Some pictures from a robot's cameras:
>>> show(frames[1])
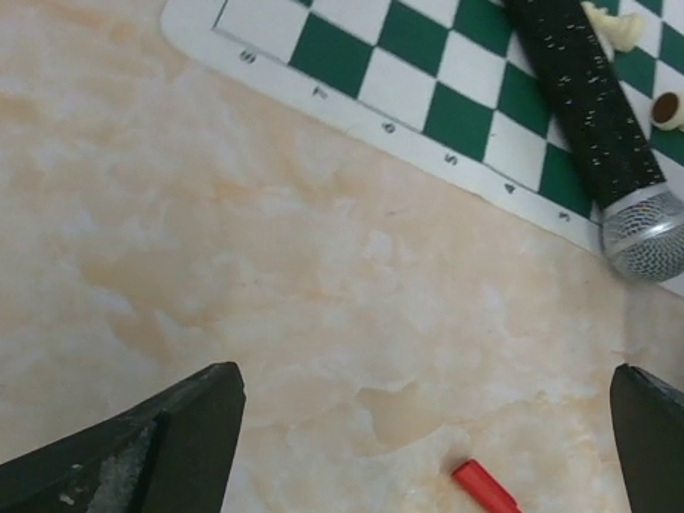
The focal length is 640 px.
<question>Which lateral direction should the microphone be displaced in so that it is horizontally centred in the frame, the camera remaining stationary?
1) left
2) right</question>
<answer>1</answer>
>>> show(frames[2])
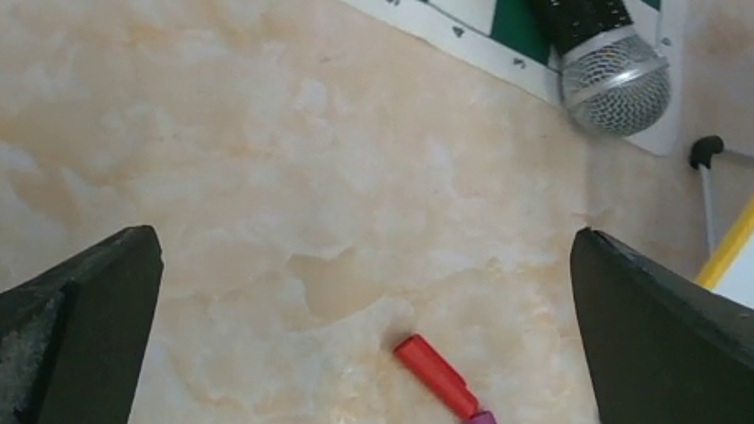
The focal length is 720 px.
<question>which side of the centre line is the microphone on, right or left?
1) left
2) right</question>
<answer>2</answer>
